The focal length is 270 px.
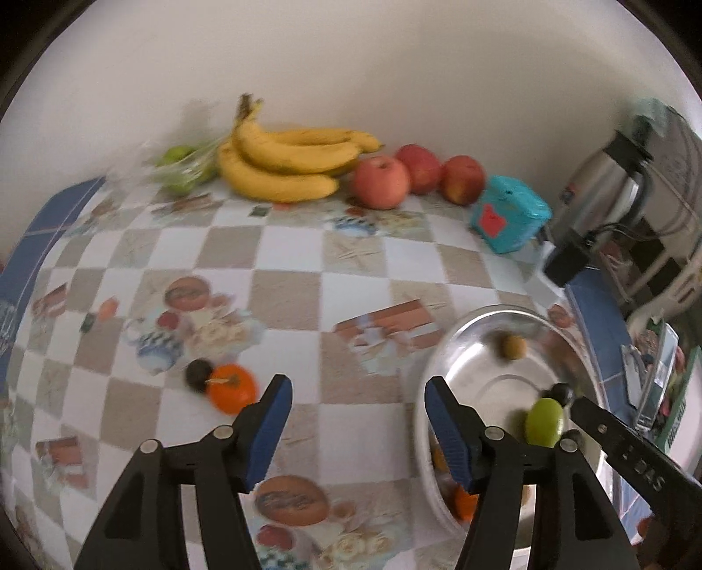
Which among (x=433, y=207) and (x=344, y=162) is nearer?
(x=344, y=162)

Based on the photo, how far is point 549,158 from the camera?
0.367 meters

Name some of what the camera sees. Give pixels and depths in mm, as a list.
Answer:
- teal box [509,215]: 280 mm
- dark fruit [198,374]: 168 mm
- bowl [491,319]: 226 mm

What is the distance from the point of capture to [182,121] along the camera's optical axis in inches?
11.63

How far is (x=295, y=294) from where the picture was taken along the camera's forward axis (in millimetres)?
238

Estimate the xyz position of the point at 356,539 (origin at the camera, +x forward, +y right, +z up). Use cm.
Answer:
(13.8, 0.0, -16.3)

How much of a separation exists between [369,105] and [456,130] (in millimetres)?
148

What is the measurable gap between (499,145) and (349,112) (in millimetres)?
266

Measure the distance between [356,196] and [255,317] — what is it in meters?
0.195

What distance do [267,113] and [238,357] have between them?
35.9 centimetres

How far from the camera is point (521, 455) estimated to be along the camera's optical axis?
0.061 m

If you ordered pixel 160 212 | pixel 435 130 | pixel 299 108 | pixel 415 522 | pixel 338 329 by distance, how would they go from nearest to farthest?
pixel 415 522 < pixel 338 329 < pixel 160 212 < pixel 299 108 < pixel 435 130

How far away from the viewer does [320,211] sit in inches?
11.99

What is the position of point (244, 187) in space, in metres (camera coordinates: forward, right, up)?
(0.285, -0.135, 0.147)

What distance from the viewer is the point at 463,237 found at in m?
0.328

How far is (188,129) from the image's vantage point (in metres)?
0.310

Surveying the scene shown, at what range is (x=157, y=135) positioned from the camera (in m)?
0.298

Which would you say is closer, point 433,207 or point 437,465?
point 437,465
